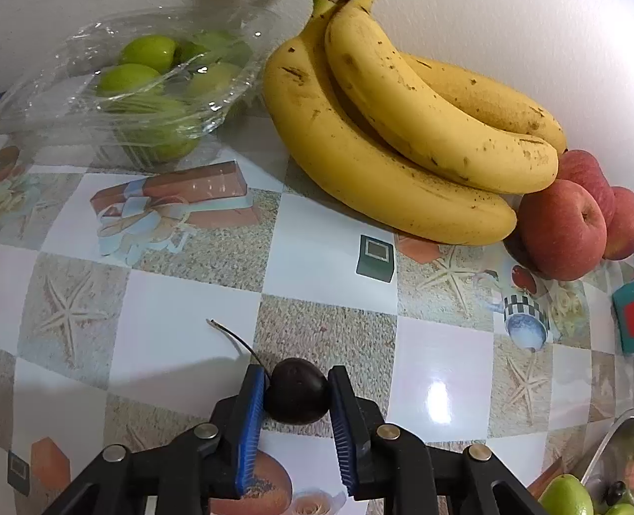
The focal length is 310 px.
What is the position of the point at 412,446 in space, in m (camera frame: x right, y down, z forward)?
(0.025, 0.047, 0.064)

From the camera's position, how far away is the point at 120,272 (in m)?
0.127

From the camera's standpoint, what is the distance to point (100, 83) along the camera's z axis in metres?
0.143

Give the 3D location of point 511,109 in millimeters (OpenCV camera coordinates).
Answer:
(123, -96, 147)

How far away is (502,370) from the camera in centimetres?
14.5

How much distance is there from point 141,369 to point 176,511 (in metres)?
0.090

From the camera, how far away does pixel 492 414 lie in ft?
0.439

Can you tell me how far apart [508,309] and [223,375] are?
167mm

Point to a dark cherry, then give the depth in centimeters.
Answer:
(296, 398), 10.2 centimeters

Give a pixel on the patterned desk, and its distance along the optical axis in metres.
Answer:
[188, 301], 0.129 metres

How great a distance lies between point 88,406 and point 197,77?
0.177 m

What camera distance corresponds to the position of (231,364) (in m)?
0.123

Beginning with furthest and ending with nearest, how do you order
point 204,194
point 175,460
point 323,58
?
point 204,194 > point 323,58 > point 175,460

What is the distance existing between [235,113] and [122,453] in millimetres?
182

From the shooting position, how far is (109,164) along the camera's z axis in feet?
0.506

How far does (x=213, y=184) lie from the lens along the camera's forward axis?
0.159 metres

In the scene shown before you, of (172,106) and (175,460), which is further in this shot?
(172,106)

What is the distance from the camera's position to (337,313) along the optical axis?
0.139 meters

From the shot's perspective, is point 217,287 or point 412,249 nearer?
point 217,287
